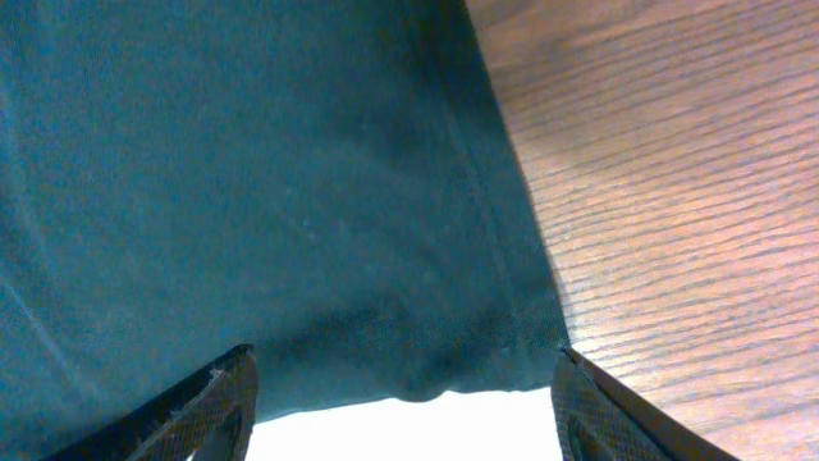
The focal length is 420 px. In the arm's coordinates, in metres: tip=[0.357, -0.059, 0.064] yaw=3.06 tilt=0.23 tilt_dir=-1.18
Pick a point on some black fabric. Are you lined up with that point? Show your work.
Black fabric: at (262, 191)
Going straight down, the gripper lands at: (426, 273)
Error right in the picture ~ -0.067 m
Error up in the picture ~ 0.033 m
Picture right, in the arm's axes = (cos(yaw), sin(yaw)) = (cos(3.06), sin(3.06)) = (-0.997, 0.082)
Picture up, in the arm's axes = (-sin(yaw), cos(yaw)) = (-0.082, -0.997)
Move = error right * picture right + error up * picture up = -0.067 * (-0.997, 0.082) + 0.033 * (-0.082, -0.997) = (0.064, -0.038) m
Goal = tip + move = (0.357, -0.059) + (0.064, -0.038) = (0.421, -0.097) m
Distance to move = sqrt(0.064**2 + (-0.038)**2) = 0.074 m
Lined up (within 0.02 m)? 0.074 >= 0.02, so no
